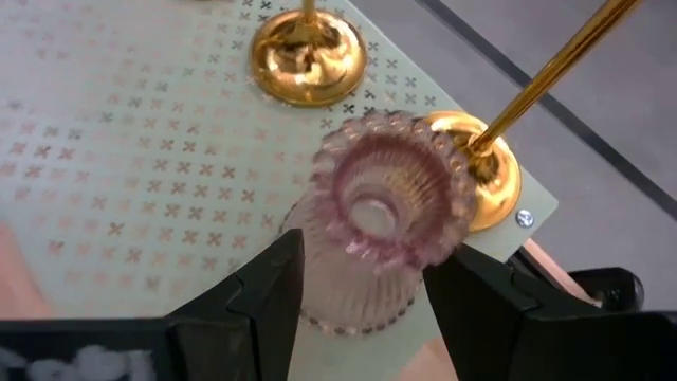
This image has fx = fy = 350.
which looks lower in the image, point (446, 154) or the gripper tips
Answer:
The gripper tips are lower in the image.
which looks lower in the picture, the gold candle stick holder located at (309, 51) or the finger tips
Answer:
The finger tips are lower in the picture.
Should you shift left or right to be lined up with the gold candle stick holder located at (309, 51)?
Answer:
I'd say left.
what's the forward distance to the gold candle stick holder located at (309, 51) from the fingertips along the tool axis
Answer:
Approx. 97 mm.
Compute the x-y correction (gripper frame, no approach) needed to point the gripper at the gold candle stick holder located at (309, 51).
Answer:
Move the gripper 25 mm to the left and 60 mm up.
